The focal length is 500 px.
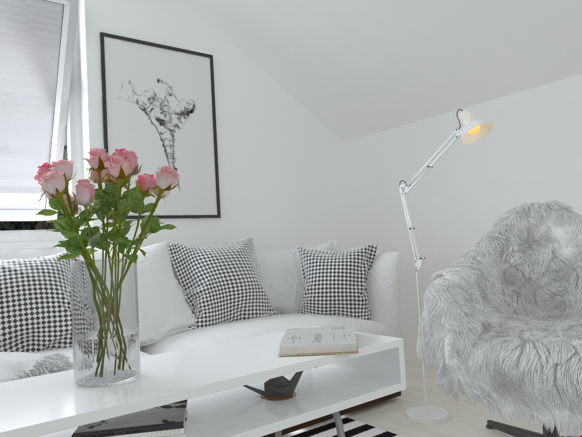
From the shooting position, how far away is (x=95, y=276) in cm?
123

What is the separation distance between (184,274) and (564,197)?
6.67ft

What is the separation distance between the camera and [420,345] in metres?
1.86

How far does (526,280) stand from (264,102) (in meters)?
2.14

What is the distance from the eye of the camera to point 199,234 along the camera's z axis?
3167 millimetres

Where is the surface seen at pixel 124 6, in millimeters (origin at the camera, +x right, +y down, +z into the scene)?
(-987, -1256, 2991)

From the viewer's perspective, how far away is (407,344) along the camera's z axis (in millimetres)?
3504

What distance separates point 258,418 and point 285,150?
250 cm

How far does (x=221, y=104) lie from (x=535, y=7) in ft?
6.22

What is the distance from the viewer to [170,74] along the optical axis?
3123 mm

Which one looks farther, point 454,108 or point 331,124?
point 331,124

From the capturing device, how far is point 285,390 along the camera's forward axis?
1.47 meters

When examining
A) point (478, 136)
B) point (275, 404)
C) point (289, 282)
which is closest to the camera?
point (275, 404)

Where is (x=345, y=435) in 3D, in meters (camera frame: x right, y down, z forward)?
(0.24, 0.94, 2.18)

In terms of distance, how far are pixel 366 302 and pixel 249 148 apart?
54.3 inches

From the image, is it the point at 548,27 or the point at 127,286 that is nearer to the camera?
the point at 127,286

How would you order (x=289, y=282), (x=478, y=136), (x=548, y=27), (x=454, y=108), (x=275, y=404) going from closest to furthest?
(x=275, y=404) → (x=478, y=136) → (x=548, y=27) → (x=289, y=282) → (x=454, y=108)

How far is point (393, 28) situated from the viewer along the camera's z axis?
278 cm

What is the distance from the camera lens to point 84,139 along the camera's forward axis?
2.88m

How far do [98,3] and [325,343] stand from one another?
8.07 ft

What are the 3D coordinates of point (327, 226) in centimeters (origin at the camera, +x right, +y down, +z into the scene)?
(28, 6, 382)

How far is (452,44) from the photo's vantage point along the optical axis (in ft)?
8.94
